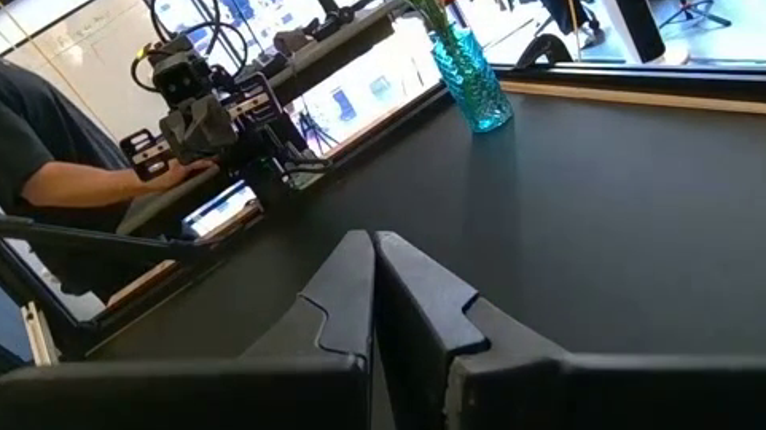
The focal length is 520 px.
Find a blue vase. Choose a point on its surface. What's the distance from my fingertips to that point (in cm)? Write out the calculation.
Where the fingertips would meet: pixel (383, 252), depth ≈ 10.9 cm
Blue vase: pixel (468, 75), depth ≈ 60.0 cm
Ahead = object depth − fingertip depth = 60.0 − 10.9 = 49.1 cm
Right of the fingertips ≈ 14.7 cm
Down from the fingertips ≈ -12.1 cm
Distance = √(ahead² + right² + down²) = √(49.1² + 14.7² + (-12.1)²) = 52.7 cm
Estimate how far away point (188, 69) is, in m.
0.586
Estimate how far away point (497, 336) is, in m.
0.064
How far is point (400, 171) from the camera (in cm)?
67.5
